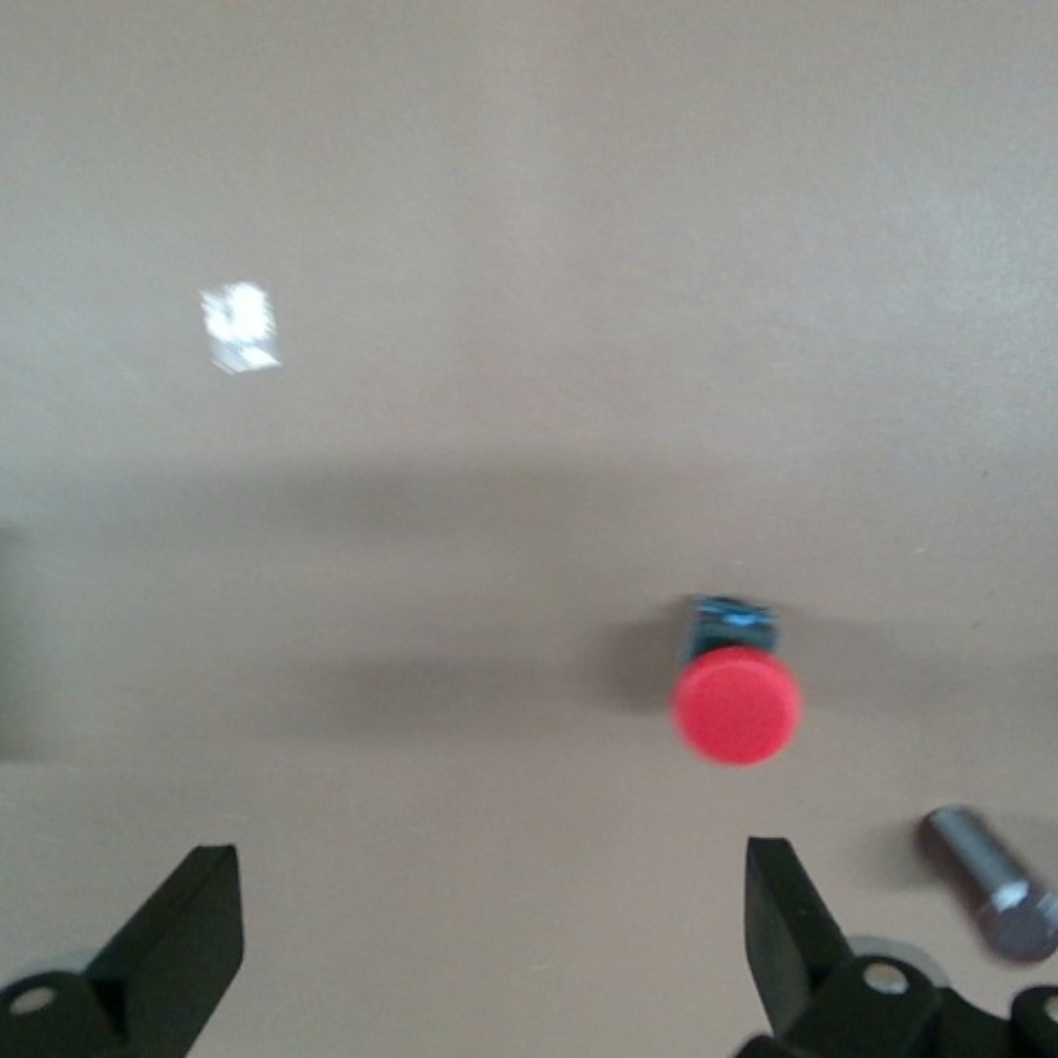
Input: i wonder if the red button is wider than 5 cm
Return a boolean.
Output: False
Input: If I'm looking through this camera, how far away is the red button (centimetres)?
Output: Roughly 26.4 cm
